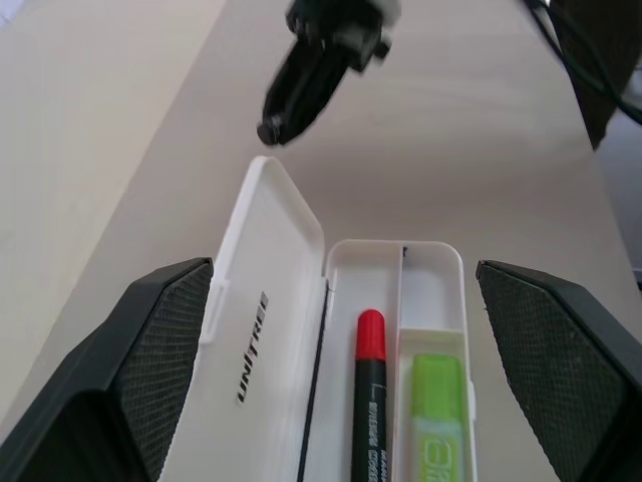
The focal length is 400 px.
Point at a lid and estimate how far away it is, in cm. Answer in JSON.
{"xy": [437, 381], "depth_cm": 20.1}
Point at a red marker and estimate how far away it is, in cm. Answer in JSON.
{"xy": [368, 456], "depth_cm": 18.4}
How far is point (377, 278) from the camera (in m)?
0.252
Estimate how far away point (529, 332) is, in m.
0.078
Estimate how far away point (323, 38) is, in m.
0.219
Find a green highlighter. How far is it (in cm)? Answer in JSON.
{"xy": [437, 431], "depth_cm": 19.0}
